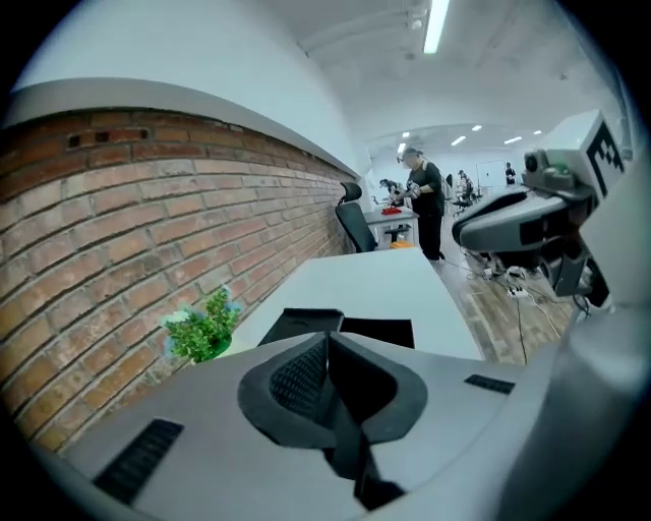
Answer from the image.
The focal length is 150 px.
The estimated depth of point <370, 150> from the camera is 4082 mm.
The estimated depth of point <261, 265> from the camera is 595 mm.
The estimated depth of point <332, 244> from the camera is 1321 mm.
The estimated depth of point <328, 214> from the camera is 1317 mm.
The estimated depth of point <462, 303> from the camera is 1185 mm.
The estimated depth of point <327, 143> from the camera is 1061 mm.
